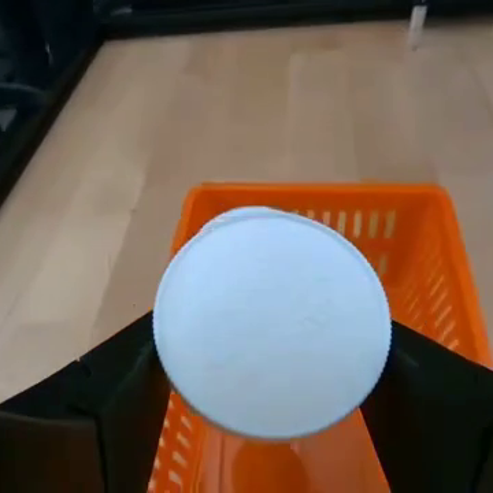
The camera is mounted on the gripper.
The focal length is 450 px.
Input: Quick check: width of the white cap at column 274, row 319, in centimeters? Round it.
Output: I'd say 5 centimeters.
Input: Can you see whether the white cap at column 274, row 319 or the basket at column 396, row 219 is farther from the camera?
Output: The basket, by depth.
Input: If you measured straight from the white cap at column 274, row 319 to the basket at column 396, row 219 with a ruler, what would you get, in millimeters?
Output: About 129 millimeters apart.
